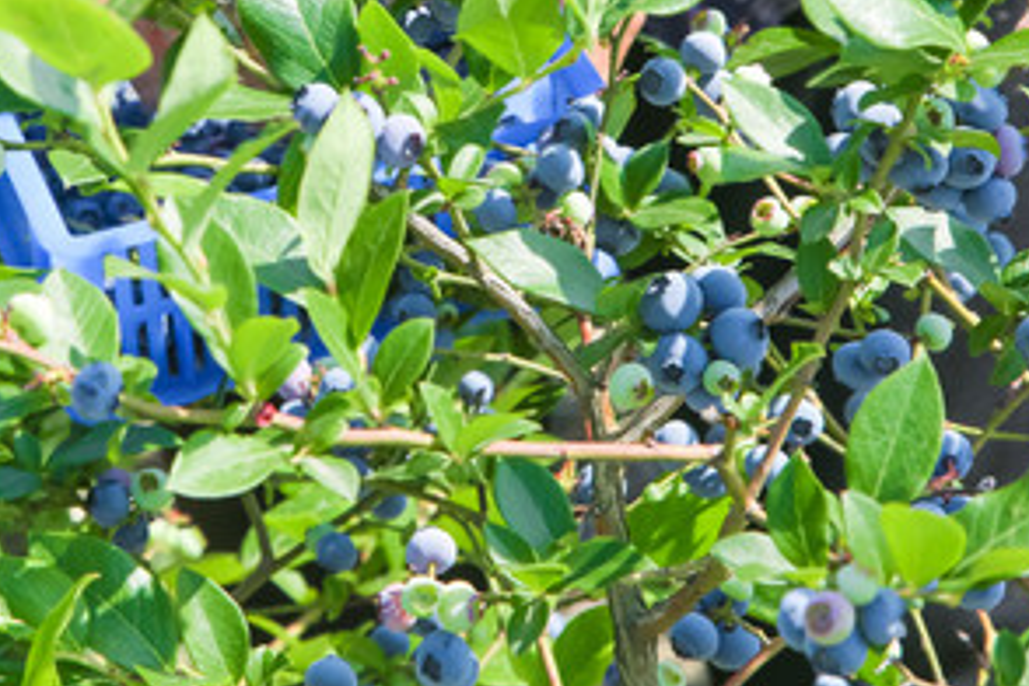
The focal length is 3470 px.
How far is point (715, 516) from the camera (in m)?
0.888
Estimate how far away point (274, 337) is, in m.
0.808
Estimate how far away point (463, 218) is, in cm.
94.1
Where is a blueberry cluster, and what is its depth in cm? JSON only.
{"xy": [943, 159], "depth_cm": 90.6}
